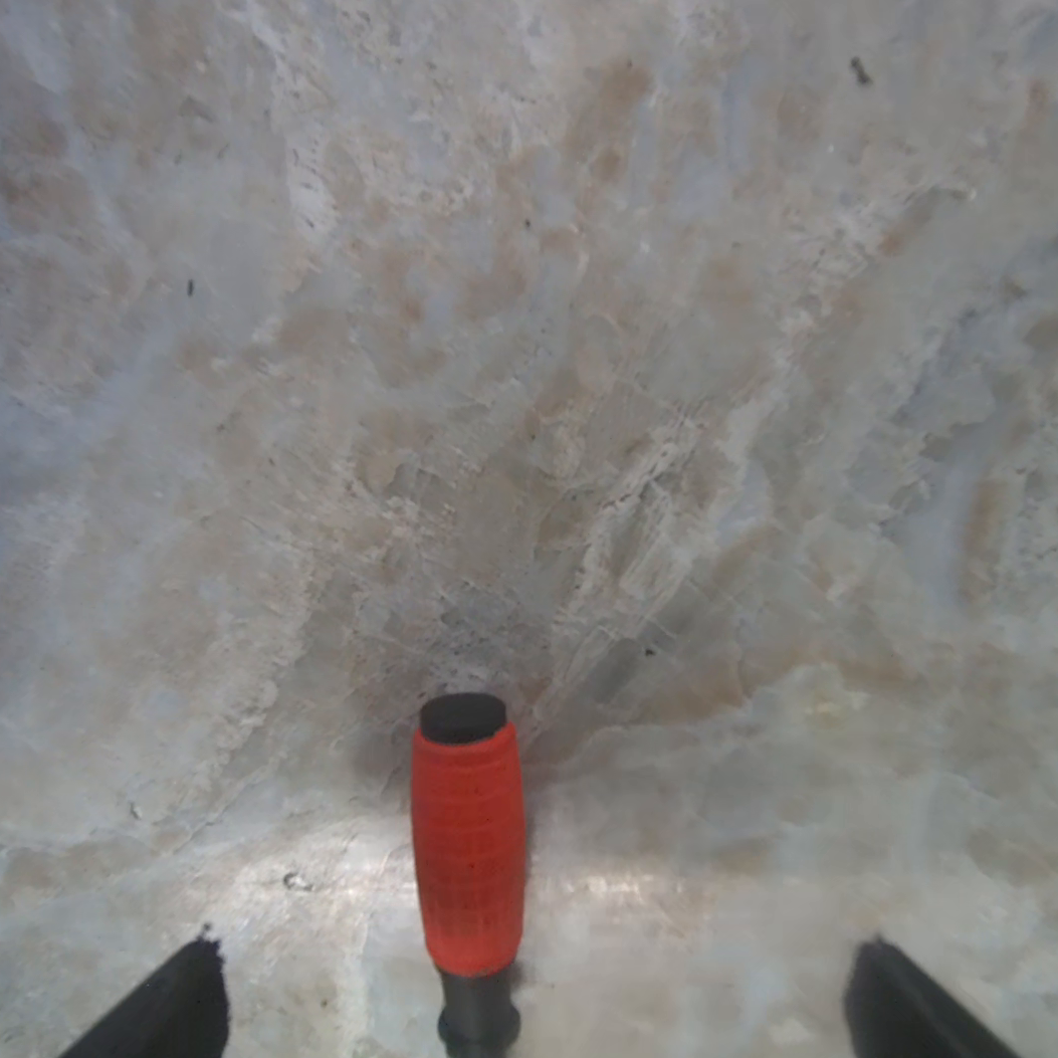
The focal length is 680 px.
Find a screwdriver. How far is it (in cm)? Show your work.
Location: (465, 773)
Edge pixels: (427, 947), (519, 943)
Span in the image = sqrt((519 - 427)^2 + (947 - 943)^2) = 92 px
Physical span: about 1.5 cm
Depth = focal length * physical span / span in the image = 680 * 1.5 / 92 = 11.1 cm
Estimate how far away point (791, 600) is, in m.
0.119
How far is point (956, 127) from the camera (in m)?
0.107
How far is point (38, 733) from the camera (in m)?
0.129
